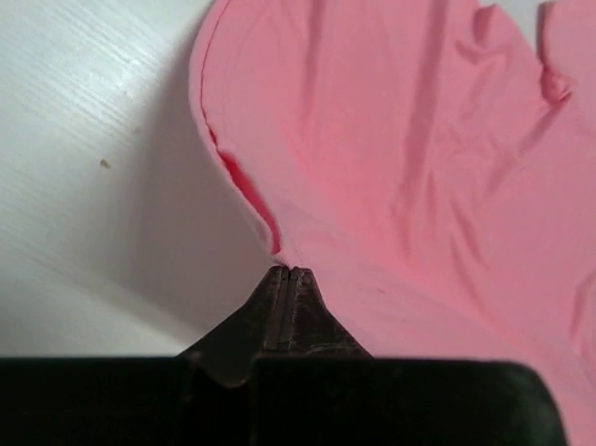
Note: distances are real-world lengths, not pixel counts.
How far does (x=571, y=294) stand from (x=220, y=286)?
43.6 centimetres

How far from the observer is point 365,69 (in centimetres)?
38.6

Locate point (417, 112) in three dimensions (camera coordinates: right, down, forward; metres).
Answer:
(0.105, -0.097, 0.416)

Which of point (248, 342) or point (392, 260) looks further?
point (392, 260)

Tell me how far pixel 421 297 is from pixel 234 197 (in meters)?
0.194

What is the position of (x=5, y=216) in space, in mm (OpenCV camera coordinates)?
(-171, -4, 281)

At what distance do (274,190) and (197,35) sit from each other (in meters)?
0.113

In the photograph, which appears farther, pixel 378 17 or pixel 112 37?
pixel 378 17

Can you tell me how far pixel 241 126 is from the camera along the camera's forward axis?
0.328 meters

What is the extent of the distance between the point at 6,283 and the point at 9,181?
6.1cm

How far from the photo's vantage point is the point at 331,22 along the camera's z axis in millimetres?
365

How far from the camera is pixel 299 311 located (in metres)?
0.104

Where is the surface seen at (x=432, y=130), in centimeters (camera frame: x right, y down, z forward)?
(11.9, -8.2, 42.0)

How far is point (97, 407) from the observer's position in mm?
33

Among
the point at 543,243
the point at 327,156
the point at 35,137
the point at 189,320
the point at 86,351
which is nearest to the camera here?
the point at 35,137

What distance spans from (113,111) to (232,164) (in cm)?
8.2

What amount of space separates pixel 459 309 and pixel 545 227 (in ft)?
0.511

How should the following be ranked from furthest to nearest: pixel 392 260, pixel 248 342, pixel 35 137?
pixel 392 260
pixel 35 137
pixel 248 342

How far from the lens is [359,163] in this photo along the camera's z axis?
1.269ft

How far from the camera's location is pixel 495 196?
469mm

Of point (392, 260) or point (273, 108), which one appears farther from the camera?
point (392, 260)

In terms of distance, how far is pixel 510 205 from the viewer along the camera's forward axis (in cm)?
48.7

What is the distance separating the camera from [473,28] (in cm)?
44.2
